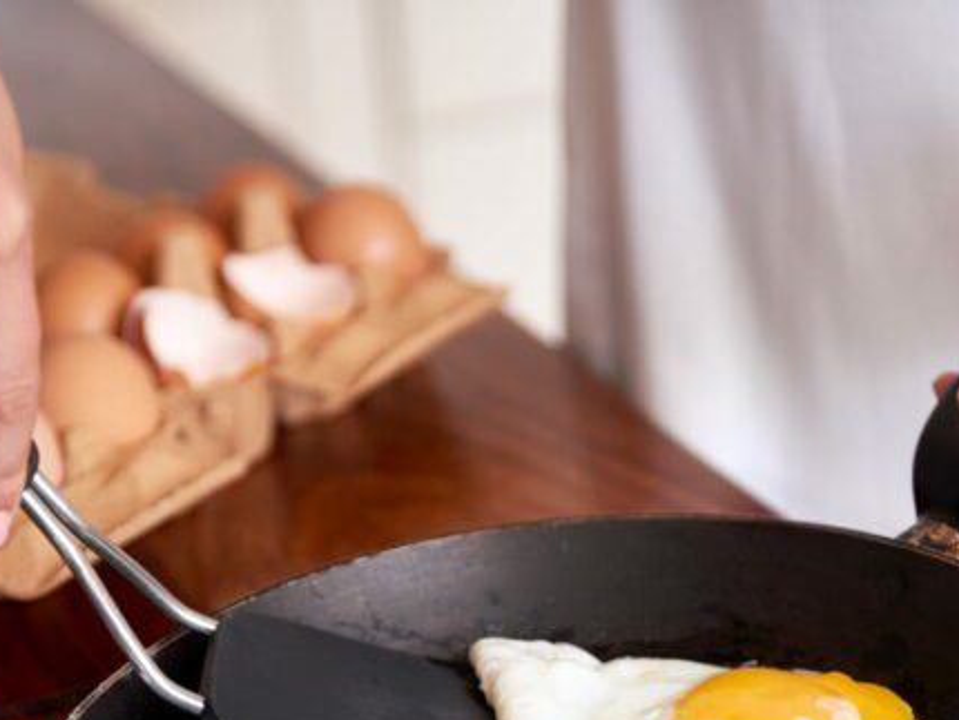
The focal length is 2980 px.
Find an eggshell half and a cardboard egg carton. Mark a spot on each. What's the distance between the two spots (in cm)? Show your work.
Eggshell half: at (195, 337), depth ≈ 95.9 cm
Cardboard egg carton: at (304, 355), depth ≈ 97.3 cm
Offset across the image ≈ 3.4 cm
Depth offset = 97.3 − 95.9 = 1.4 cm
Total distance = √(offset across the image² + depth offset²) = √(3.4² + 1.4²) = 3.7 cm
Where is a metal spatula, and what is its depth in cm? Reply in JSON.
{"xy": [295, 685], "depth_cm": 70.5}
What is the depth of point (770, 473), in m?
1.074
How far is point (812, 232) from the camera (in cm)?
102.3
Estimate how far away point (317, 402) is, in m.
0.962
